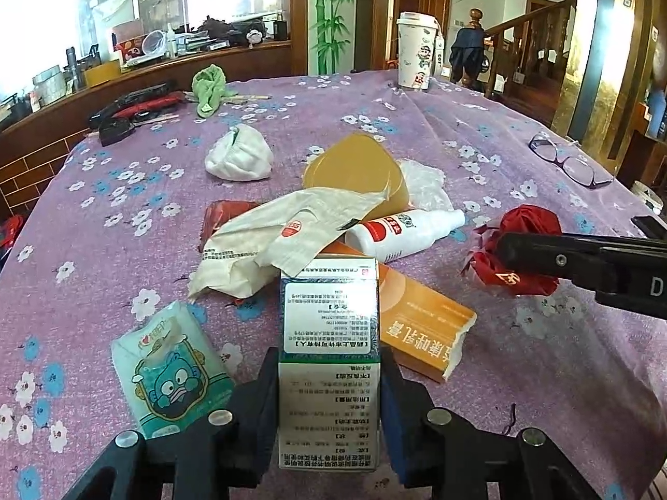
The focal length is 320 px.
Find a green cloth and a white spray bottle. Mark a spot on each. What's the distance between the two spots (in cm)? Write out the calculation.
Green cloth: at (208, 87), depth ≈ 49.1 cm
White spray bottle: at (405, 235), depth ≈ 20.5 cm
Offset across the image ≈ 42.6 cm
Depth offset = 49.1 - 20.5 = 28.6 cm
Straight-line distance = sqrt(offset across the image^2 + depth offset^2) = sqrt(42.6^2 + 28.6^2) = 51.3 cm
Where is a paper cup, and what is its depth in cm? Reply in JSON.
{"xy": [417, 54], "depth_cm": 53.8}
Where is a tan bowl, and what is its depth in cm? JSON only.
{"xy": [353, 173], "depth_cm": 21.6}
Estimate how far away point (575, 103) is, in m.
1.300
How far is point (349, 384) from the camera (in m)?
0.101
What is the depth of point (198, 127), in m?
0.426
